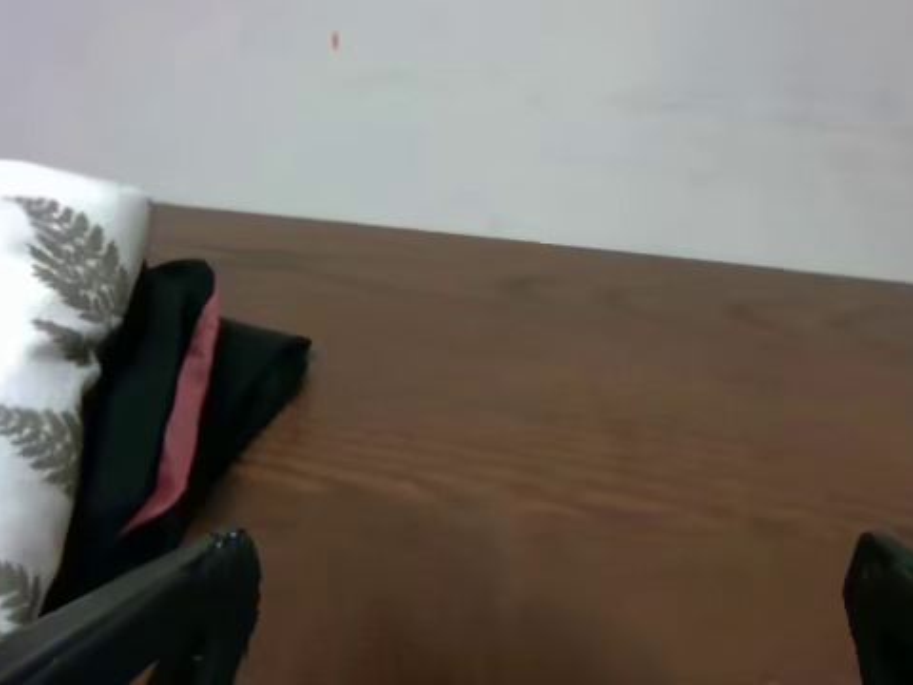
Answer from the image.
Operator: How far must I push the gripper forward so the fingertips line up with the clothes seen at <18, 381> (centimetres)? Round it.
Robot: 11
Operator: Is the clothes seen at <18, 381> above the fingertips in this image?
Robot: yes
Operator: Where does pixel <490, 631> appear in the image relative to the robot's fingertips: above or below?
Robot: below
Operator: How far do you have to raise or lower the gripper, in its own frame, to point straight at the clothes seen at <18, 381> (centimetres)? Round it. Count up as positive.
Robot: -3
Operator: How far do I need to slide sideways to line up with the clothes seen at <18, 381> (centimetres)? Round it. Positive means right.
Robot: -17
